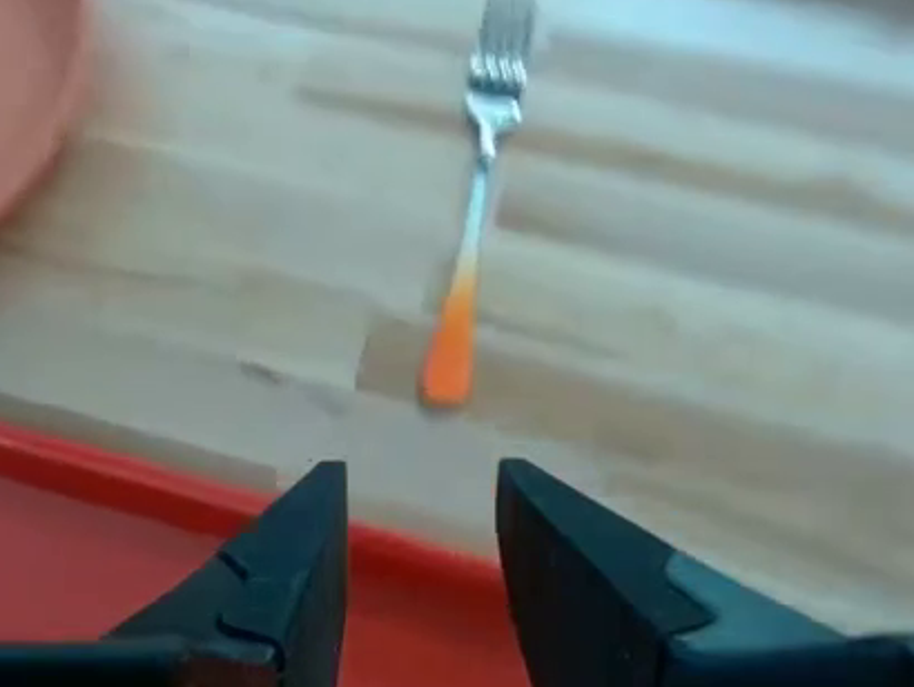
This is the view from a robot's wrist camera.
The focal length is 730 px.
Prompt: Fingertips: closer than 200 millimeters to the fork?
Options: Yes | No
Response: No

